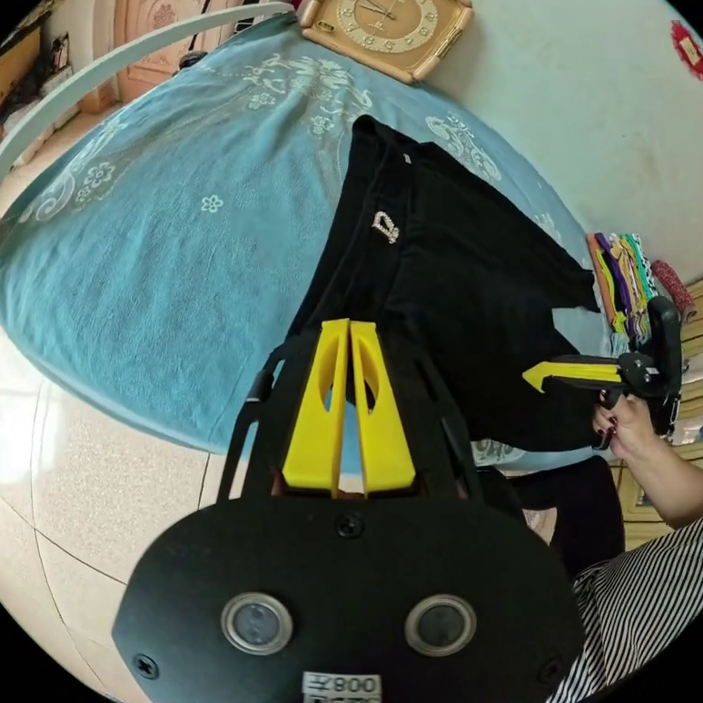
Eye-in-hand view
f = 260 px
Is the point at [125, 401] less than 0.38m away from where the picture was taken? yes
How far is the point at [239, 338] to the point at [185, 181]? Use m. 0.260m
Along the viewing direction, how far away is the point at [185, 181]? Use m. 0.276m
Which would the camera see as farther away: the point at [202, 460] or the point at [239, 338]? the point at [202, 460]
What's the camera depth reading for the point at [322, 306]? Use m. 0.310m
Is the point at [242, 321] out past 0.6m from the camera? no
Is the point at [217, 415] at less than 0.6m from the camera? yes
